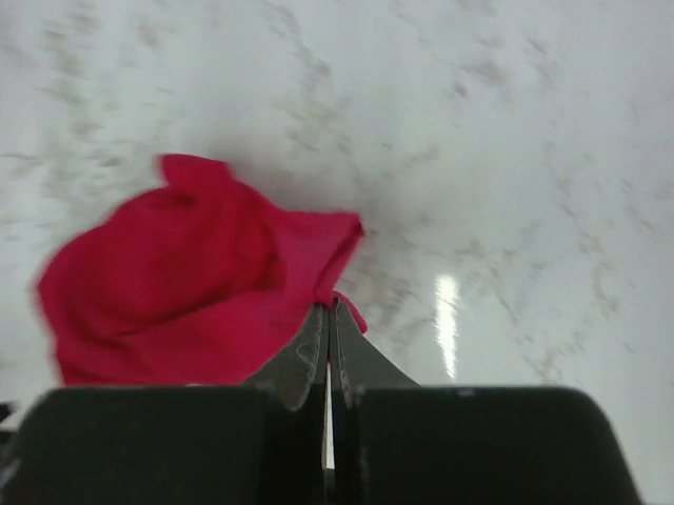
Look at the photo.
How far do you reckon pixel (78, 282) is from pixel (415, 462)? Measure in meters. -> 0.439 m
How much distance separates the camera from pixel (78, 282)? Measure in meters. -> 0.390 m
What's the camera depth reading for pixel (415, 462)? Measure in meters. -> 0.030 m
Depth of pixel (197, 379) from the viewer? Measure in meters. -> 0.368 m
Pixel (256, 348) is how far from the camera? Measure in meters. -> 0.358 m
